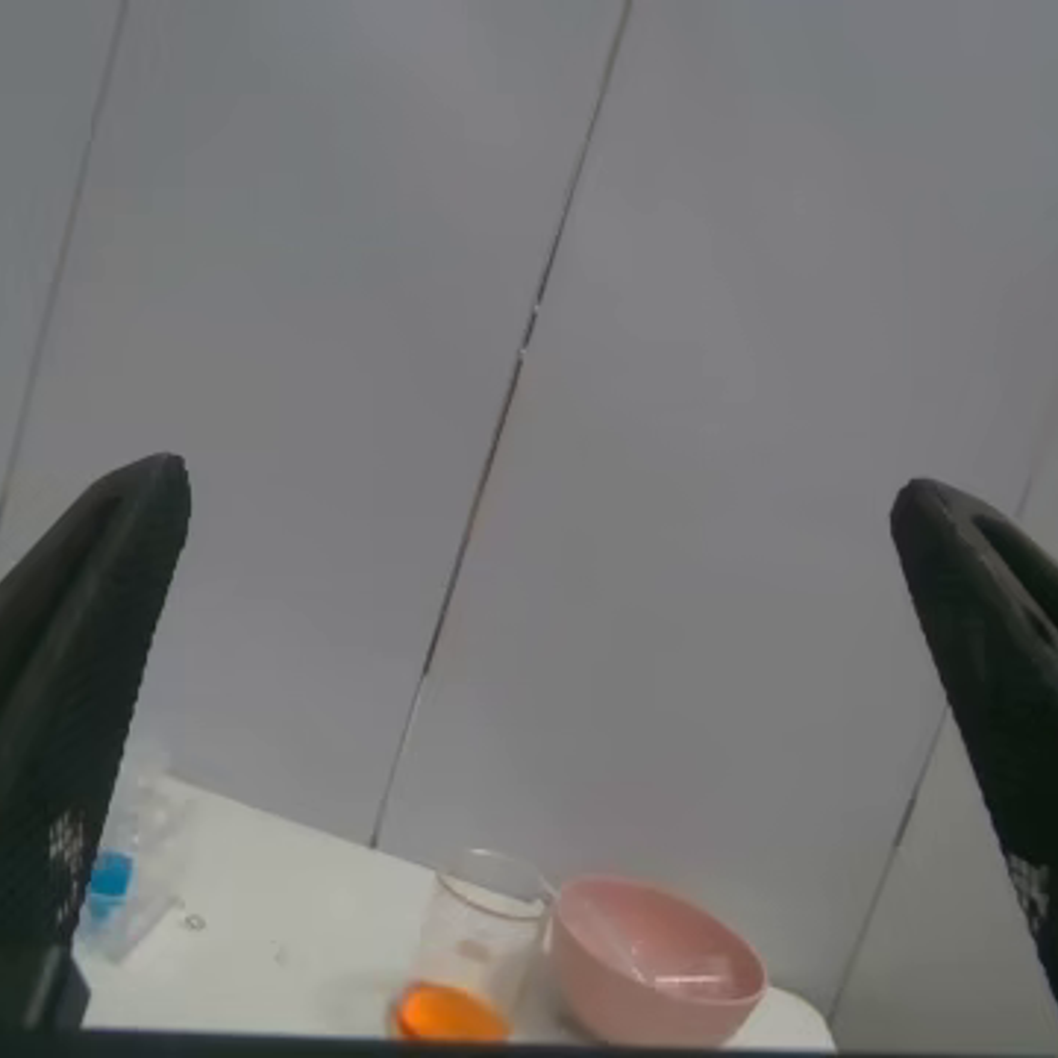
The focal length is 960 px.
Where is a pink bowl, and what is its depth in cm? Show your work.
Location: (621, 915)
Endpoints: (552, 953), (765, 976)
Apparent size = sqrt((765 - 552)**2 + (976 - 953)**2) = 214 px
Real size ~ 14.9 cm
Depth = focal length * real size / apparent size = 960 * 14.9 / 214 = 66.8 cm
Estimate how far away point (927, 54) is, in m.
0.695
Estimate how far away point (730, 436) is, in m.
0.743
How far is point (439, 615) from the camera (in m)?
0.789
